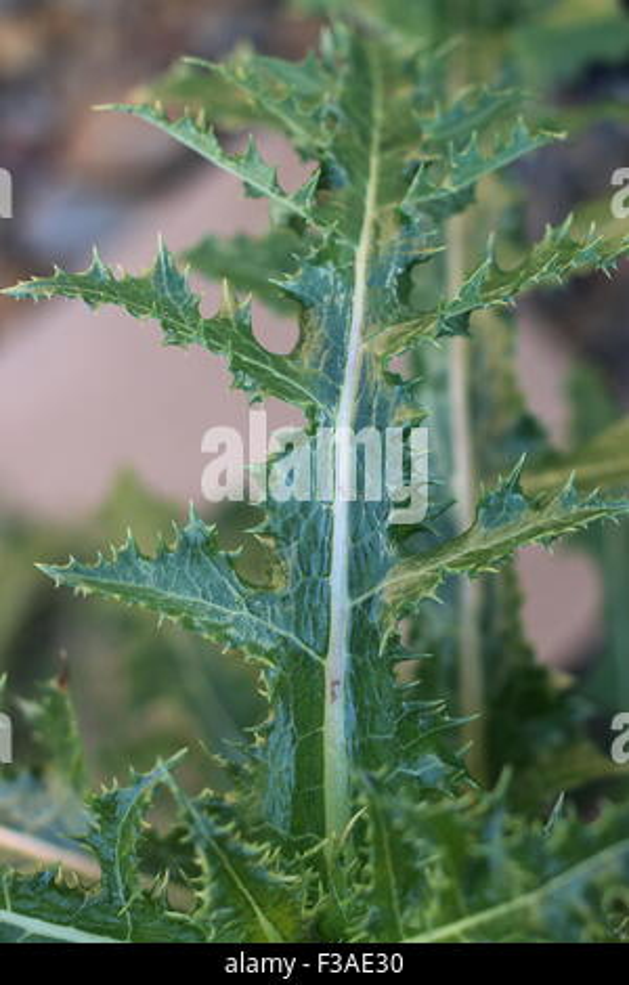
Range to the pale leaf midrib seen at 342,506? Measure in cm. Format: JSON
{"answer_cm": 36.7}

